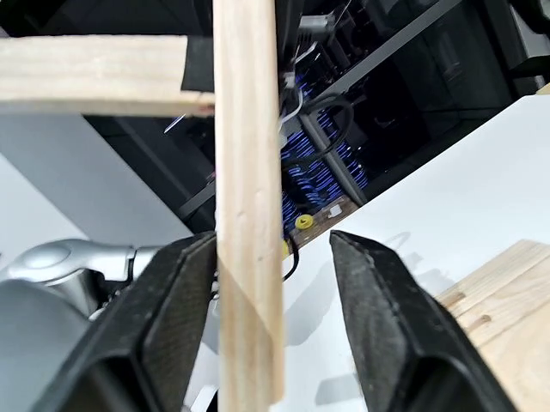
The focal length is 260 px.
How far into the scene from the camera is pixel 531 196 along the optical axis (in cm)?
35.0

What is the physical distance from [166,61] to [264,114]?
0.06 m

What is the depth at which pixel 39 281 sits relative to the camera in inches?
9.80

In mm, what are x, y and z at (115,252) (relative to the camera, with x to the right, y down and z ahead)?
(-172, 34, 283)

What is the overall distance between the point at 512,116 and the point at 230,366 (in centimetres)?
71.1

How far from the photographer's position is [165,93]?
11.4 centimetres

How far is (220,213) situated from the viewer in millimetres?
91

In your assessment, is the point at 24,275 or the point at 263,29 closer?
the point at 263,29

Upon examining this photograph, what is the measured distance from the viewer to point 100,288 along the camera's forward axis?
0.29 m

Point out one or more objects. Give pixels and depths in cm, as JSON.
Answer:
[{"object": "leg", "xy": [247, 215], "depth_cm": 8.9}]

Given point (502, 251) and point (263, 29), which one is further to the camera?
point (502, 251)

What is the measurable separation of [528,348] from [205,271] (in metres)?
0.27

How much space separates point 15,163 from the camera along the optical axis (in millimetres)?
863

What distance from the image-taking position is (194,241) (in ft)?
0.27

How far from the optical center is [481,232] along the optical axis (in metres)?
0.36

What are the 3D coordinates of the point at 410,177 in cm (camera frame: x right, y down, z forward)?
(31.0, -10.2, 59.7)

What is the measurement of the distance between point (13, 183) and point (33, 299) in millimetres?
921

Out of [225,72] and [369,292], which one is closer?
[369,292]
